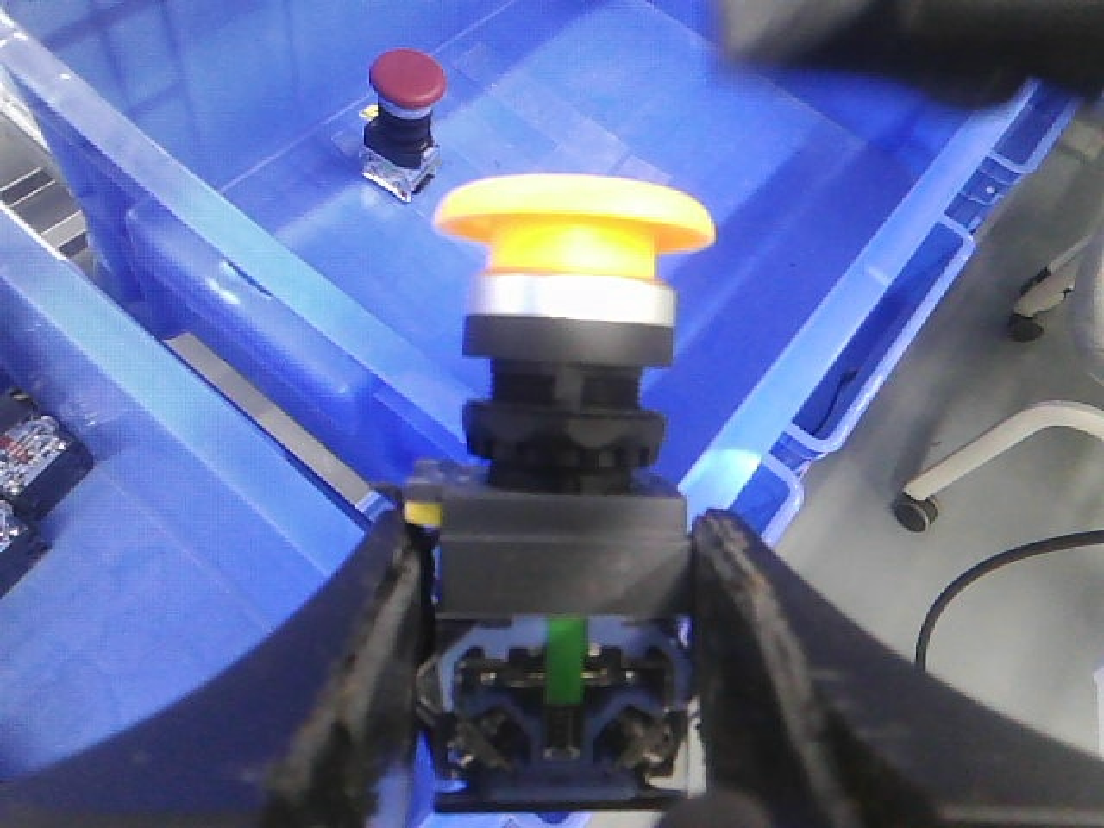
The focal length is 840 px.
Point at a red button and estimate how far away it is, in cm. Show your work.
Position in the image: (404, 76)
Edge pixels: (370, 78), (445, 78)
Size in pixels = 445 - 370 = 75 px
Physical size ≈ 3.8 cm
Distance = focal length * physical size / size in pixels = 840 * 3.8 / 75 = 42.6 cm
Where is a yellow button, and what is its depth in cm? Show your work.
Position in the image: (599, 225)
Edge pixels: (435, 220), (714, 230)
Size in pixels = sqrt((714 - 435)^2 + (230 - 220)^2) = 279 px
Physical size ≈ 3.8 cm
Distance = focal length * physical size / size in pixels = 840 * 3.8 / 279 = 11.4 cm
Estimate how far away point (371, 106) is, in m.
0.52
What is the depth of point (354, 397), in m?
0.27
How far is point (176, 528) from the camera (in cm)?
37.3
